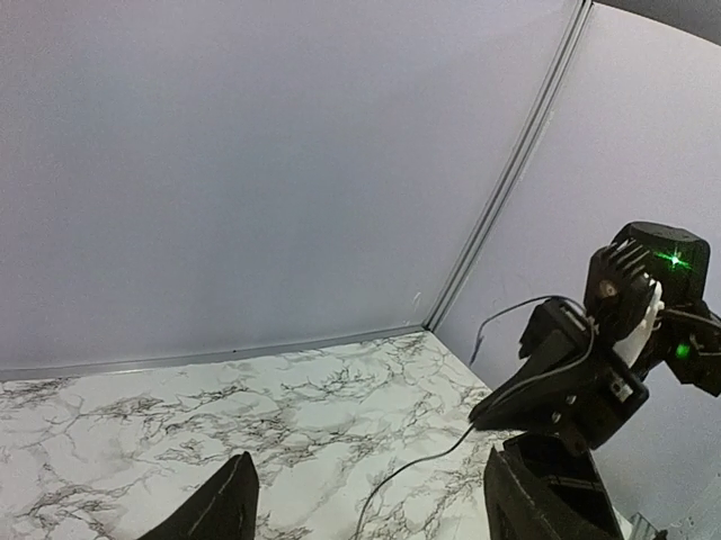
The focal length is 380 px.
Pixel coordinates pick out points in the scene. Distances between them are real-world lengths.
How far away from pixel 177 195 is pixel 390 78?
0.35m

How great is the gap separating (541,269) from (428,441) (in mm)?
456

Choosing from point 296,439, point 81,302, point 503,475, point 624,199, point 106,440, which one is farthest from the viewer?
point 624,199

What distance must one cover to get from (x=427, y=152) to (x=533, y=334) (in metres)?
0.48

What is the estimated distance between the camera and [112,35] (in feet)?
0.92

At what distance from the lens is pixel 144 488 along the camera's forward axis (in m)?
0.36

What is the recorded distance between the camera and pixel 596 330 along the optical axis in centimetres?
21.0

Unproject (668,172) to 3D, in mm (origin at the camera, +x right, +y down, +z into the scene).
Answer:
(600, -210, 575)

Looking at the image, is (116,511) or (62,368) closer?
(116,511)

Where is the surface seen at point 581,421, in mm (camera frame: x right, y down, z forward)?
(144, 97, 216)

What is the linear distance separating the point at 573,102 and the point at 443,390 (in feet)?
2.33

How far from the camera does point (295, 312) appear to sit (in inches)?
27.28

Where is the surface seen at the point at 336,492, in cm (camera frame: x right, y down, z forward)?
(-4.3, 29.8, 47.1)

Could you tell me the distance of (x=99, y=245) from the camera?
0.41 metres

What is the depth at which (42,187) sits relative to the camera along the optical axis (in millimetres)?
319

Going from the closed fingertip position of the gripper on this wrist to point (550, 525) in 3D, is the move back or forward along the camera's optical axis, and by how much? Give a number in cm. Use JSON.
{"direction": "back", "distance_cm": 3.7}

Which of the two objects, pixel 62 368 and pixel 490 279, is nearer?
pixel 62 368

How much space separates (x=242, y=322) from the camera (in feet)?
2.06

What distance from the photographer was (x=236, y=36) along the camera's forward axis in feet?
1.20

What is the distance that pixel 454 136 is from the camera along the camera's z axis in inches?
26.53

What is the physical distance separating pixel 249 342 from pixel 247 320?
57 millimetres

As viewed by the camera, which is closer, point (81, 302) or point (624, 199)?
point (81, 302)

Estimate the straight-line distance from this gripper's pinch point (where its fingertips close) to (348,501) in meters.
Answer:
0.45

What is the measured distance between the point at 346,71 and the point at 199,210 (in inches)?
10.93

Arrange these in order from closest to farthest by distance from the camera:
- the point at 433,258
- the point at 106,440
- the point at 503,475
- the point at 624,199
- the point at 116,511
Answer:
the point at 503,475 < the point at 116,511 < the point at 106,440 < the point at 624,199 < the point at 433,258

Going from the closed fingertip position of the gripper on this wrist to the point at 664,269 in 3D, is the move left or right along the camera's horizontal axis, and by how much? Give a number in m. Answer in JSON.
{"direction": "right", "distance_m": 0.213}

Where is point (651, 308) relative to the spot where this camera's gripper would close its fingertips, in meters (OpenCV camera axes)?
(0.160, -0.035, 0.081)
